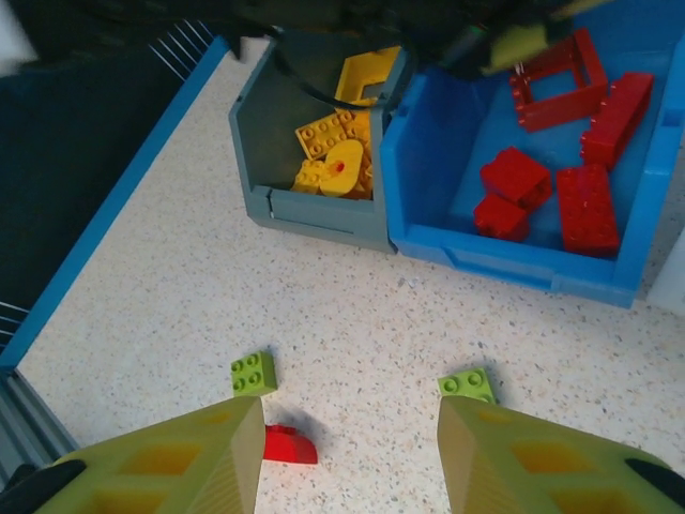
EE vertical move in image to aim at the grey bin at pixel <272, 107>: Up.
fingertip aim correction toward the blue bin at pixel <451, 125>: Right by 7.9 cm / up by 2.4 cm.
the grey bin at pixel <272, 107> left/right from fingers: Left by 6.8 cm.
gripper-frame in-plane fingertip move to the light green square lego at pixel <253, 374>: Left by 7.7 cm / down by 16.3 cm.
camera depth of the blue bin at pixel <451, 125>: 31.7 cm.
